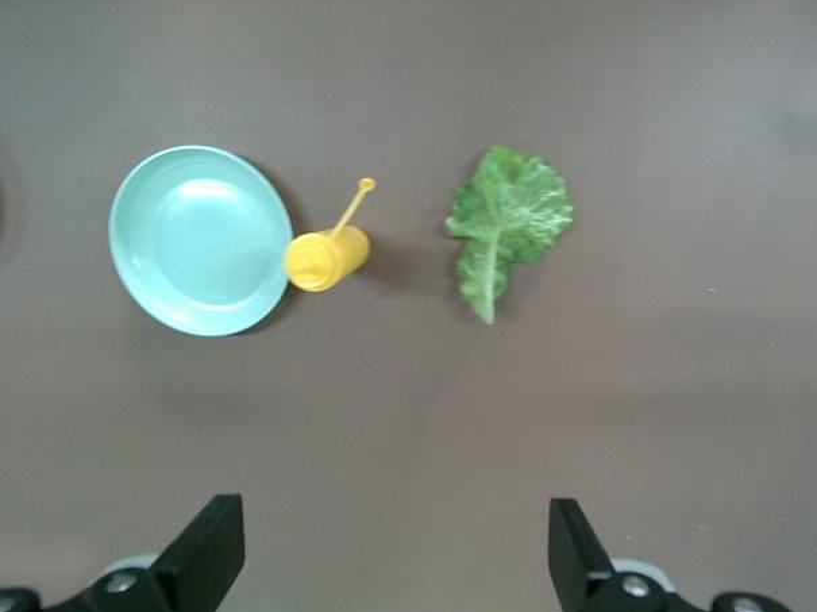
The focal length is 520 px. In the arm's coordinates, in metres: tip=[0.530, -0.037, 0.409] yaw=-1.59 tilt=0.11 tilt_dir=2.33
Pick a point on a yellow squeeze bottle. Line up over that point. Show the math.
Yellow squeeze bottle: pixel (327, 256)
Where the gripper would land: (452, 300)
Error right in the image ≈ -0.092 m
Error up in the image ≈ 0.060 m
Image right, in the arm's axes = (cos(yaw), sin(yaw)) = (cos(-1.59), sin(-1.59)) = (-0.019, -1.000)
Image up, in the arm's axes = (-sin(yaw), cos(yaw)) = (1.000, -0.019)
Move = error right × image right + error up × image up = -0.092 × (-0.019, -1.000) + 0.060 × (1.000, -0.019) = (0.062, 0.091) m
Target = tip + move = (0.530, -0.037) + (0.062, 0.091) = (0.592, 0.054) m
Distance to move = √(0.062² + 0.091²) = 0.110 m
Lined up to begin with (within 0.02 m)? 0.110 ≥ 0.02, so no
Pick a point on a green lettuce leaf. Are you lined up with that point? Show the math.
Green lettuce leaf: pixel (507, 227)
Where the gripper would land: (452, 300)
Error right in the image ≈ 0.058 m
Error up in the image ≈ 0.078 m
Image right, in the arm's axes = (cos(yaw), sin(yaw)) = (cos(-1.59), sin(-1.59)) = (-0.019, -1.000)
Image up, in the arm's axes = (-sin(yaw), cos(yaw)) = (1.000, -0.019)
Move = error right × image right + error up × image up = 0.058 × (-0.019, -1.000) + 0.078 × (1.000, -0.019) = (0.077, -0.059) m
Target = tip + move = (0.530, -0.037) + (0.077, -0.059) = (0.607, -0.096) m
Distance to move = √(0.077² + (-0.059)²) = 0.097 m
Lined up (within 0.02 m)? 0.097 ≥ 0.02, so no
